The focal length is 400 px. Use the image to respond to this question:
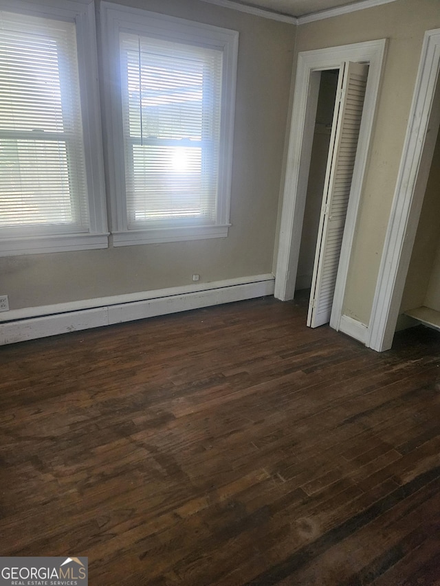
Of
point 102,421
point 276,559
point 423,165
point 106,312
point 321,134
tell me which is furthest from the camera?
point 321,134

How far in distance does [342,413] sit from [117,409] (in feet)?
4.63

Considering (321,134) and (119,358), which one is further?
(321,134)

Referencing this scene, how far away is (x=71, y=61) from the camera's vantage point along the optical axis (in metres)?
2.84

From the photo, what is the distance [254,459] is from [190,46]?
10.2 feet

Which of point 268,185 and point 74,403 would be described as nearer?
point 74,403

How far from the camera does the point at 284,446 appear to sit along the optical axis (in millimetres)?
2258

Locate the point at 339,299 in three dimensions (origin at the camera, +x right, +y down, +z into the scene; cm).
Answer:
(106, 6, 358)

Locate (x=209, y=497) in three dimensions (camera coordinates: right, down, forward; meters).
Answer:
(-0.05, 0.98, 1.92)

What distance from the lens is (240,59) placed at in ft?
11.4

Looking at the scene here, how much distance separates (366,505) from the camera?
191 centimetres

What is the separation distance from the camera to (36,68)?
2730mm

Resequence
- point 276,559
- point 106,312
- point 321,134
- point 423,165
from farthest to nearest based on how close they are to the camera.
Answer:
point 321,134, point 106,312, point 423,165, point 276,559

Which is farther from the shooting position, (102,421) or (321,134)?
(321,134)

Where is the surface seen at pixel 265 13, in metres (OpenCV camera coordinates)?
(0.39, -2.40, 3.45)

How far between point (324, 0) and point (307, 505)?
349 cm

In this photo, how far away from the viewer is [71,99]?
2.91 metres

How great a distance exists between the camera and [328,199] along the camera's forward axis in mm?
3328

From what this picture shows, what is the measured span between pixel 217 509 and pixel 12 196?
8.18 ft

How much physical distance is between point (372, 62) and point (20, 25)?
8.09 feet

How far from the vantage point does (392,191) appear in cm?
303

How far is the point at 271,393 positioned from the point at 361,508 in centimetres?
94

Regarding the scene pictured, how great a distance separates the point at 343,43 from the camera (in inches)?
128
